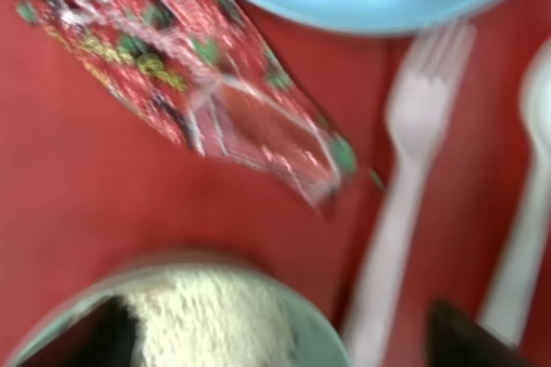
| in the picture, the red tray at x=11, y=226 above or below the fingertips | Above. |
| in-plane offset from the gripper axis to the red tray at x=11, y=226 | Left: 9.9 cm and down: 3.0 cm. |
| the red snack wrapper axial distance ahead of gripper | 10.1 cm. |
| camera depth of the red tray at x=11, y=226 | 17.6 cm. |
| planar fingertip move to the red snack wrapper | Left: 4.4 cm and up: 3.5 cm. |
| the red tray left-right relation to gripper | Left. |
